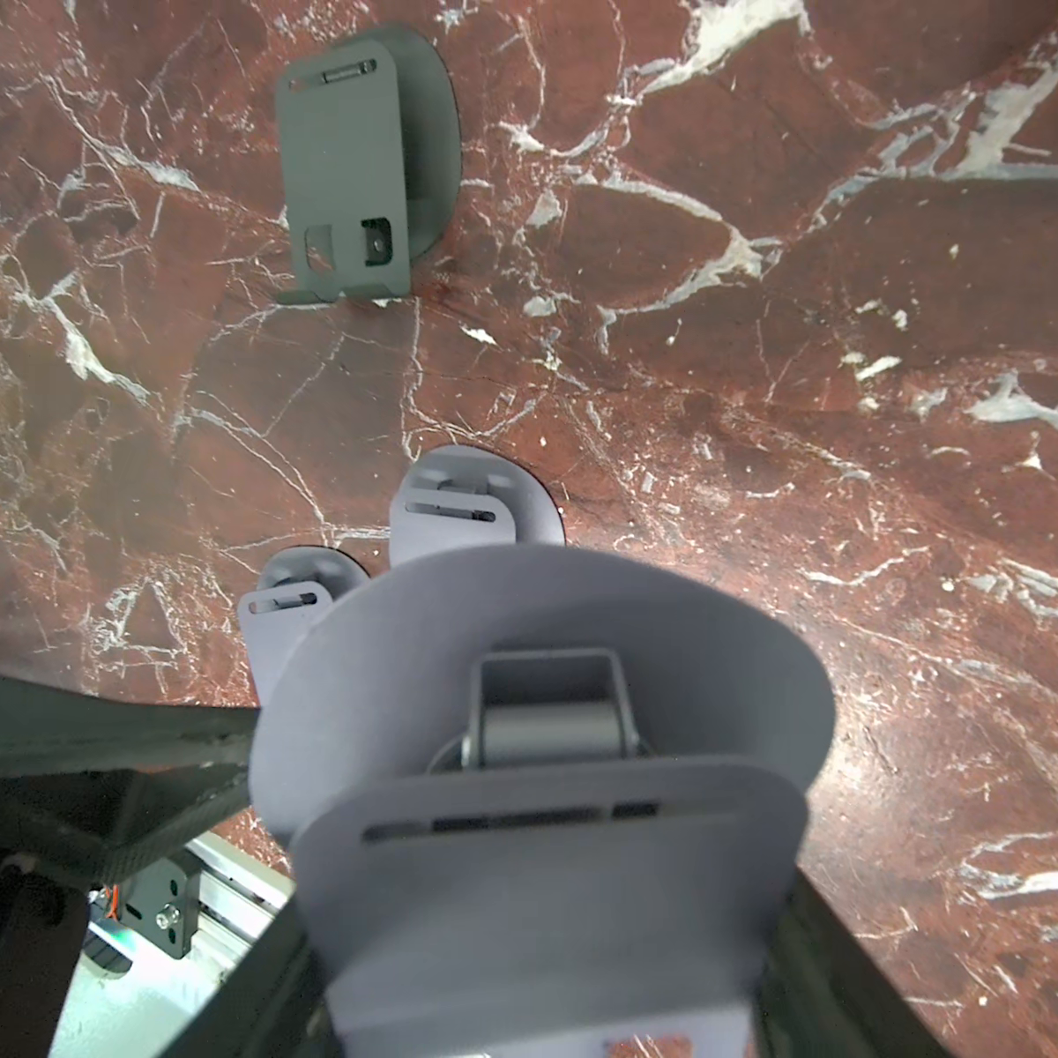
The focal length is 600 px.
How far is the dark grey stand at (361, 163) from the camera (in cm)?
24.1
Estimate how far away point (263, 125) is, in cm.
26.0
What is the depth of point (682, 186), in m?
0.202
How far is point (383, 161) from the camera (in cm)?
22.0
